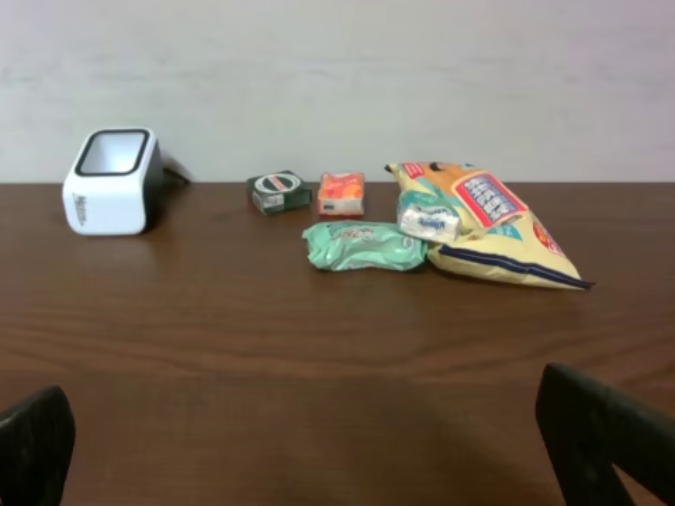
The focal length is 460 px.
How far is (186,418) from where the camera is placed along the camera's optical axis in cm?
28.5

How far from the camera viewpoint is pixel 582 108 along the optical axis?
0.564 metres

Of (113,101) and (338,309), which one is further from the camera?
(113,101)

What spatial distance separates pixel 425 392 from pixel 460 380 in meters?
0.029

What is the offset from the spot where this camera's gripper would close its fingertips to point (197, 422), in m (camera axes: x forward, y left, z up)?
(0.188, 0.080, -0.073)

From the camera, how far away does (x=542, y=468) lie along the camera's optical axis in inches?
10.60

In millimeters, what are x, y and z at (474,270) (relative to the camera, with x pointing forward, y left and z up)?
(402, -116, -15)

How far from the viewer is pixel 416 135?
1.879ft

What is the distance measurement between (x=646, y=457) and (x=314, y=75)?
0.525 m

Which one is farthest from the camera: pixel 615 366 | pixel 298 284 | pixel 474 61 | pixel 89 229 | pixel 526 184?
pixel 526 184

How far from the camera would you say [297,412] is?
0.961 ft

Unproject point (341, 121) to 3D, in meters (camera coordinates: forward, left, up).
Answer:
(0.561, -0.003, 0.161)

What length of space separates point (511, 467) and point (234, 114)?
18.47 inches

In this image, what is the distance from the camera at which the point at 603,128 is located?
578 millimetres

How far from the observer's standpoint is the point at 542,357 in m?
0.345

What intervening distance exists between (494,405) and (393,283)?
0.143m

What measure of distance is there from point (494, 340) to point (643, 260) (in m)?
0.212

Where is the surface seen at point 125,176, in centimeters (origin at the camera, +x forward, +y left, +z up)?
(45.5, 22.1, 8.0)

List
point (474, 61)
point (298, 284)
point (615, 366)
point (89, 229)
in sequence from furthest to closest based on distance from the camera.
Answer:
1. point (474, 61)
2. point (89, 229)
3. point (298, 284)
4. point (615, 366)

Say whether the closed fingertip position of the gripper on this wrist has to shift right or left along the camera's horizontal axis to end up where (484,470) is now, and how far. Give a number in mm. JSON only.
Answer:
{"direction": "right", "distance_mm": 92}

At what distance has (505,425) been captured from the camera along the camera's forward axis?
0.961 feet

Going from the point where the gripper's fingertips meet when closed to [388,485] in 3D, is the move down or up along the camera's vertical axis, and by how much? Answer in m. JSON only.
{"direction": "down", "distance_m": 0.094}

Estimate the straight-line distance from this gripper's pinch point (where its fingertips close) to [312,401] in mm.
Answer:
216

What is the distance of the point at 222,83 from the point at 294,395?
1.293ft

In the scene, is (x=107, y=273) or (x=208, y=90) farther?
(x=208, y=90)

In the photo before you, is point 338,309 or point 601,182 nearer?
point 338,309

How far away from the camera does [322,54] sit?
1.706ft
